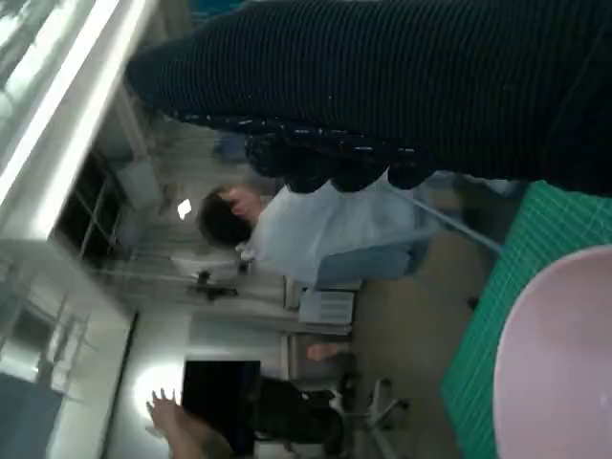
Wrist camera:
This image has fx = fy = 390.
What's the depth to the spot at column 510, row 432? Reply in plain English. That's 0.24 m.
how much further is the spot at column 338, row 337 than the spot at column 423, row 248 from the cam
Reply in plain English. Around 3.05 m deeper.
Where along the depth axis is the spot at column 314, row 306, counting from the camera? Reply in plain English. It's roughly 4.31 m from the lens.
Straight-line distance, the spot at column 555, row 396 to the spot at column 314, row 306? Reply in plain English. I'd say 4.13 m.
